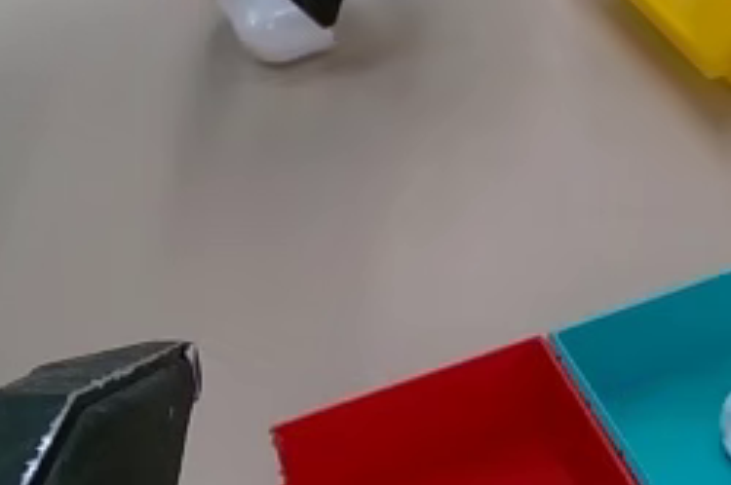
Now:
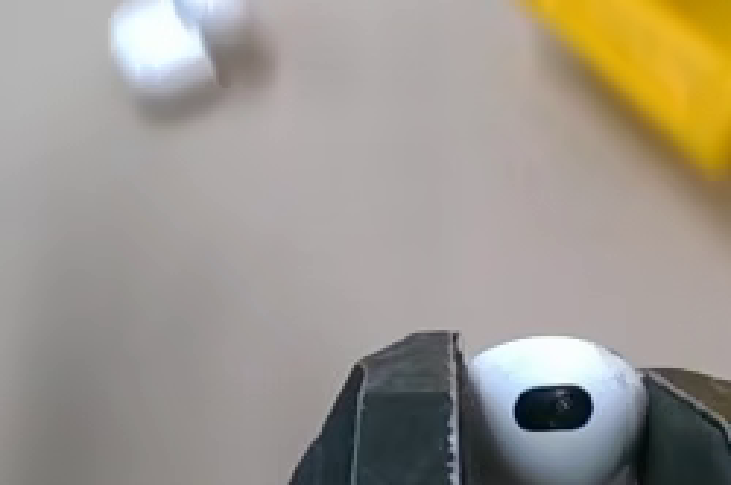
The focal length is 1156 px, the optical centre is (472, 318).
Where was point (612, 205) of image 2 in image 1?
[620, 108]
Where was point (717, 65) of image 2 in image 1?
out of view
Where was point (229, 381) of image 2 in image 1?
[268, 205]
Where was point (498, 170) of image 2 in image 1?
[523, 71]
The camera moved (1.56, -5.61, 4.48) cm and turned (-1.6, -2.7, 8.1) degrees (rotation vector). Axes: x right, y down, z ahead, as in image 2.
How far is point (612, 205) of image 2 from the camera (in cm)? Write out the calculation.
Same point in image 1: (620, 108)
Lens distortion: small
With the camera's turn undone = (620, 108) rotated by (1.6, 2.7, -8.1) degrees = (643, 50)
Disparity in y = 50 - 205 = -155 px
Pixels from centre = 50 - 318 = -268 px
Depth = (focal length * move down - pixels from centre * move ahead) / disparity = (1156 * (-5.61) - (-268) * 4.48) / (-155) = (-6485.16 - (-1200.64)) / (-155) = -5284.52 / (-155) = 34.1 cm
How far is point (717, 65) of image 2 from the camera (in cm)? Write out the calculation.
Same point in image 1: out of view, so can't triangulate
Depth by eye: about 31.4 cm
